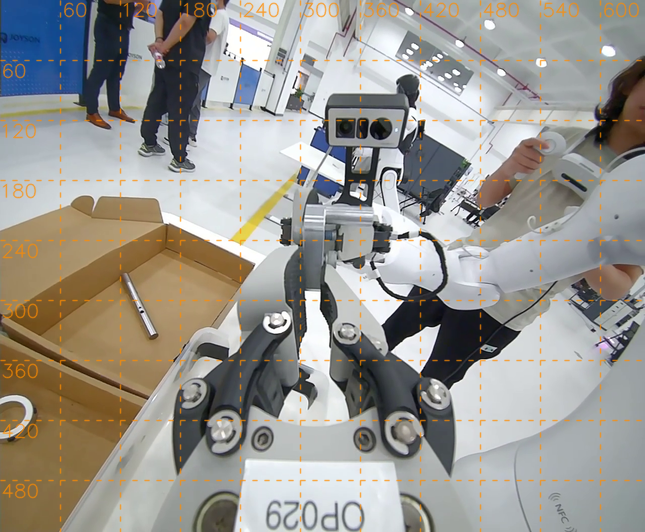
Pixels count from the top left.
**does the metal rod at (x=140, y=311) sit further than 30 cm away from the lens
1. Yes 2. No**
1

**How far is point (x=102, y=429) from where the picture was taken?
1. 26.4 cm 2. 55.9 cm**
1

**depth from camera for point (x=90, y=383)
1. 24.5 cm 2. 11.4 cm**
1

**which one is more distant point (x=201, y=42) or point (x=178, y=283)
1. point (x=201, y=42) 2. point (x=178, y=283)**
1

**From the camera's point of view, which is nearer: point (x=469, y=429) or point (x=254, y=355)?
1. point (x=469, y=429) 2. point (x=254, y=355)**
2

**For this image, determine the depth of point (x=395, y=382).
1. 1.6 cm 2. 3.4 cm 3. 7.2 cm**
3

